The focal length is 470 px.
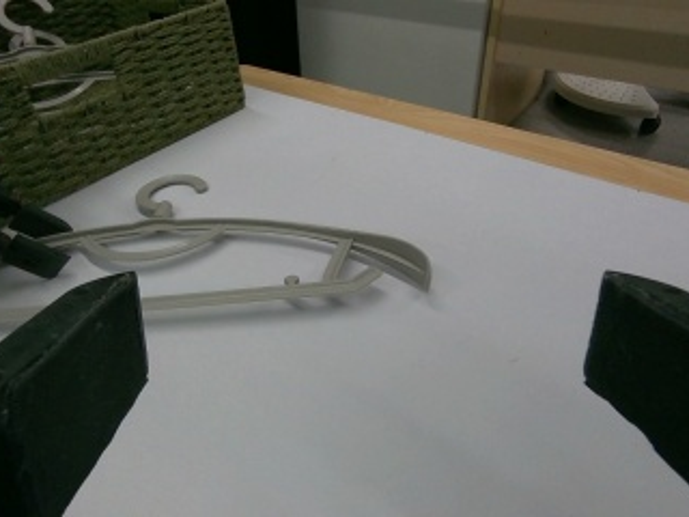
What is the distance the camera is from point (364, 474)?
0.750ft

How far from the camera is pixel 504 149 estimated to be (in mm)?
485

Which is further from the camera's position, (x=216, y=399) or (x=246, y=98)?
(x=246, y=98)

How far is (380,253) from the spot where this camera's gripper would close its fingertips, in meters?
0.222

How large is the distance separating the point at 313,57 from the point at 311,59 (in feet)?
0.041

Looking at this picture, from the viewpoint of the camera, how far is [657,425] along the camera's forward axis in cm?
8.3

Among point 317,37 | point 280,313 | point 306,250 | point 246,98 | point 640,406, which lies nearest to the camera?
point 640,406

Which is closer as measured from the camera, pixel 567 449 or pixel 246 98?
pixel 567 449

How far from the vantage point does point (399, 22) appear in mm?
1501

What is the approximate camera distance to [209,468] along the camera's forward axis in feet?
0.763

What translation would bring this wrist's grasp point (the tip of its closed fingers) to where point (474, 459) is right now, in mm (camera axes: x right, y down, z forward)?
(60, 93, 120)

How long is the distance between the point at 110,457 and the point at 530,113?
1946mm

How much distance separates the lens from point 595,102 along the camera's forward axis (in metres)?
1.698

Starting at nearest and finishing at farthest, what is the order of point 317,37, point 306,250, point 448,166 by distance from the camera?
point 306,250 → point 448,166 → point 317,37

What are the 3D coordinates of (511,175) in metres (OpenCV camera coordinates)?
(0.148, -0.074, 0.425)

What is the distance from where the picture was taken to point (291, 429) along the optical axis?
247 mm

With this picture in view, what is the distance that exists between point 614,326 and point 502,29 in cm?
152.8

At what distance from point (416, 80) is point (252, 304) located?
1449 mm

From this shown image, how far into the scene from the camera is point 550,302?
0.309 metres

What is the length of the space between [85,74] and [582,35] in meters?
1.306

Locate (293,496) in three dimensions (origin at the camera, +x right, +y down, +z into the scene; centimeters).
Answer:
(-2.4, 11.3, 22.1)

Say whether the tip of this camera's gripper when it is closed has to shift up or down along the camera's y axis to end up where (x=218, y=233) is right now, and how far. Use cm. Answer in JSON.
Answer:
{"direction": "up", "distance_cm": 2.6}

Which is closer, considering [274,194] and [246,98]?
[274,194]

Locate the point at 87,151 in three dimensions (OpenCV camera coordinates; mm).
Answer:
(-246, -102, 435)

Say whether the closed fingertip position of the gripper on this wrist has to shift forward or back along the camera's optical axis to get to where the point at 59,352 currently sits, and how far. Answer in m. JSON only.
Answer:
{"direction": "back", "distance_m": 0.049}

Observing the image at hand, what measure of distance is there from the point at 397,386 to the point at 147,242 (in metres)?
0.235

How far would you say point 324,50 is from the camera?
5.606 ft
